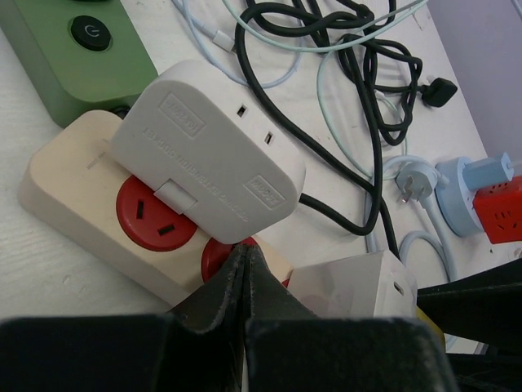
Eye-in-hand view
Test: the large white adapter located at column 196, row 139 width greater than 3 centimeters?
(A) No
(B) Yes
(B)
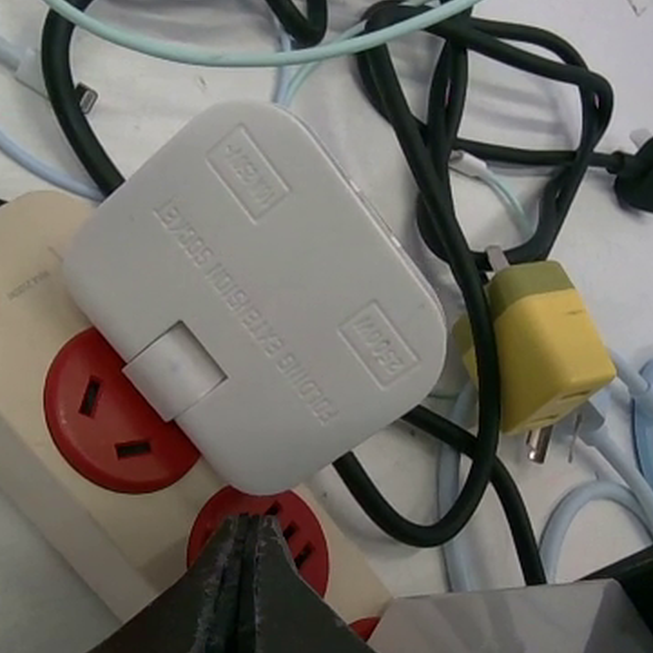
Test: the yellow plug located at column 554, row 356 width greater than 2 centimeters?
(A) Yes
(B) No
(A)
